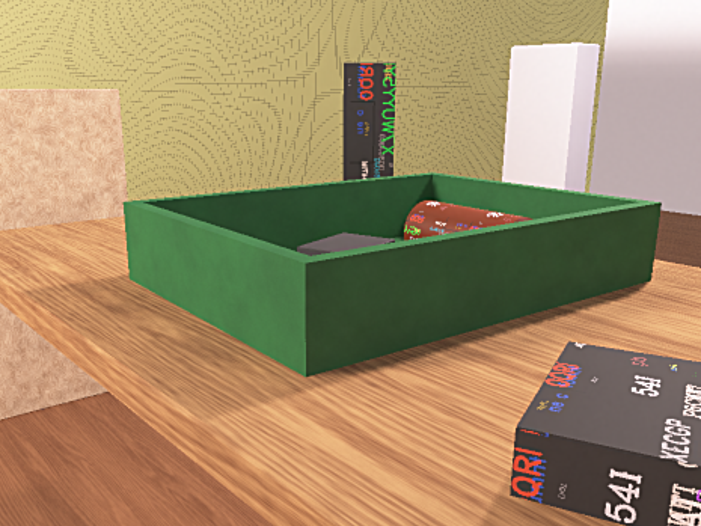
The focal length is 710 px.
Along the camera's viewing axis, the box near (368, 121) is 93.1 centimeters out.
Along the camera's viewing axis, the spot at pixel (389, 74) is 91.7 centimeters out.
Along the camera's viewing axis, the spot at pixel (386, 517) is 30.2 centimeters out.
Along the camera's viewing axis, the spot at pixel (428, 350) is 50.1 centimeters out.
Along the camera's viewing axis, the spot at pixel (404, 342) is 50.0 centimeters out.
